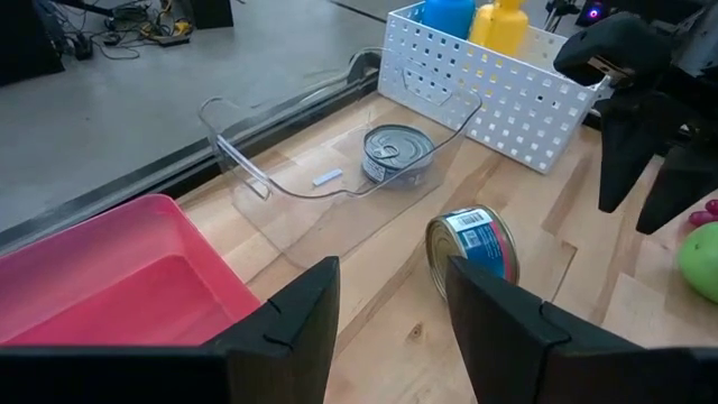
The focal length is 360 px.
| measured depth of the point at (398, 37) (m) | 0.505 |
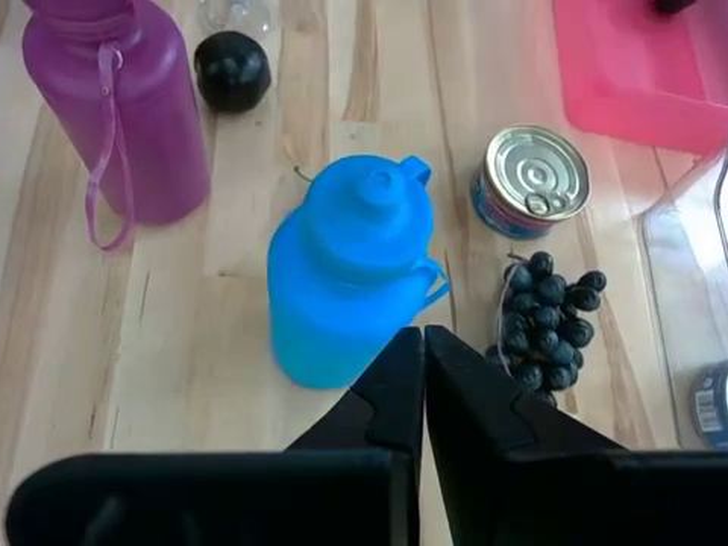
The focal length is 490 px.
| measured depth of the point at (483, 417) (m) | 0.066 |
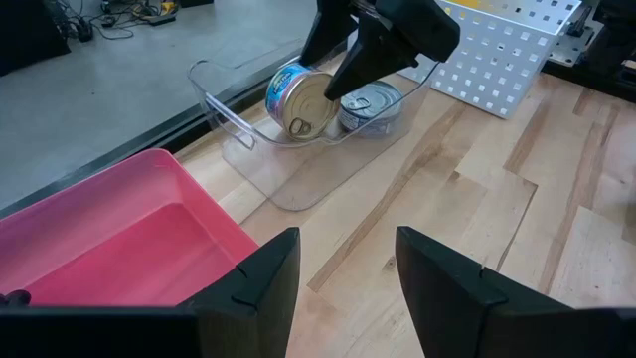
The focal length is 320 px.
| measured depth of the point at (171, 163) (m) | 0.296 |
